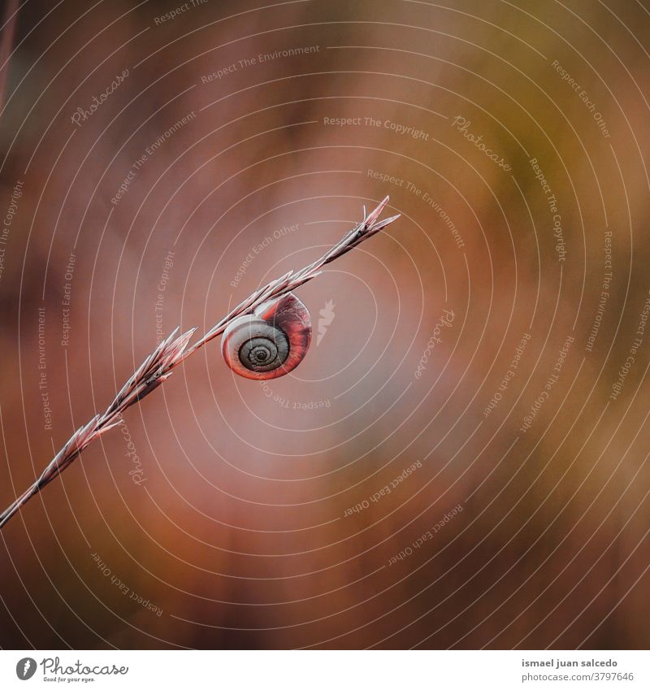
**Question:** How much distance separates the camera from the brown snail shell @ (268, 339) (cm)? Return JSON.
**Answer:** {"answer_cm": 13.6}

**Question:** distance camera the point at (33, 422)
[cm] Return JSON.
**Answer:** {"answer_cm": 13.9}

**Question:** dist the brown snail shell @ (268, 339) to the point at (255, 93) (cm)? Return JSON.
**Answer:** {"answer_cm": 3.8}

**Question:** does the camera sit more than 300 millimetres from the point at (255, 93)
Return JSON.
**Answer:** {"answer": false}

